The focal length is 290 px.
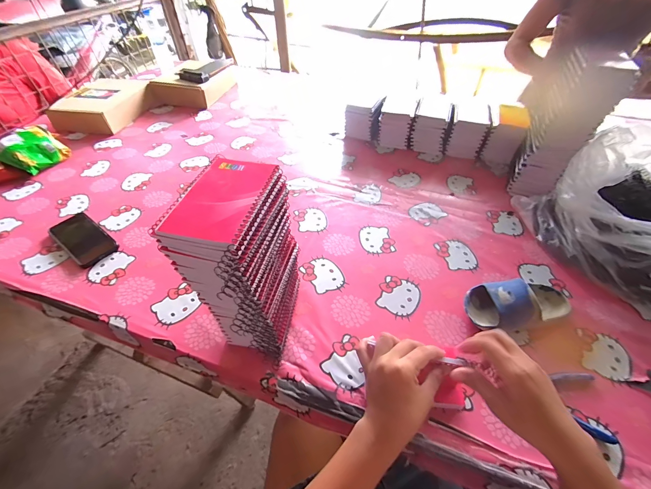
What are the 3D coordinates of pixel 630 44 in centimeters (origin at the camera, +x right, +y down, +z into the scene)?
(125.2, -82.2, 119.8)

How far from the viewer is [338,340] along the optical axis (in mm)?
474

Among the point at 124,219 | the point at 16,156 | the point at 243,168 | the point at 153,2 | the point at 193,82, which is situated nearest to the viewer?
the point at 243,168

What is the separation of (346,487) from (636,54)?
5.951 ft

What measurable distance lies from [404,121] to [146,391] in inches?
56.45

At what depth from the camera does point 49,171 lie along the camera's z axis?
79.7cm

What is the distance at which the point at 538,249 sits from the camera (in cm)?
60.4

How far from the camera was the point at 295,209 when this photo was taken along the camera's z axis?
696 millimetres

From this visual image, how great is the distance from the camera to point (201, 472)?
3.408ft

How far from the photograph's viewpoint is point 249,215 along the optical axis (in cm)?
29.0

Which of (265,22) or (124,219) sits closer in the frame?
(124,219)

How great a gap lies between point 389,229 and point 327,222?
14.0 cm

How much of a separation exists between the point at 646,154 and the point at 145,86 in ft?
4.614

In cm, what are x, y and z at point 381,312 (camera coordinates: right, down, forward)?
(9.8, 11.9, 51.1)

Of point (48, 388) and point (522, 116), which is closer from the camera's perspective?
point (522, 116)

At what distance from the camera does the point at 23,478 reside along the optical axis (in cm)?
102.3

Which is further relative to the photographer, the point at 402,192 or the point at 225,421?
the point at 225,421

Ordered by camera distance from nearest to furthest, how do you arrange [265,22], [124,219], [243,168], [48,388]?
[243,168]
[124,219]
[48,388]
[265,22]

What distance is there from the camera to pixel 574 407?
408 mm

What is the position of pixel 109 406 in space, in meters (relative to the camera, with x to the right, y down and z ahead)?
(-0.882, 0.659, 1.191)

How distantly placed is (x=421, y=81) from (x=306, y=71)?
0.798 meters

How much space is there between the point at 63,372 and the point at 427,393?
1611 mm

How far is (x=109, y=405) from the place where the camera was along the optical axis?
119.2 centimetres
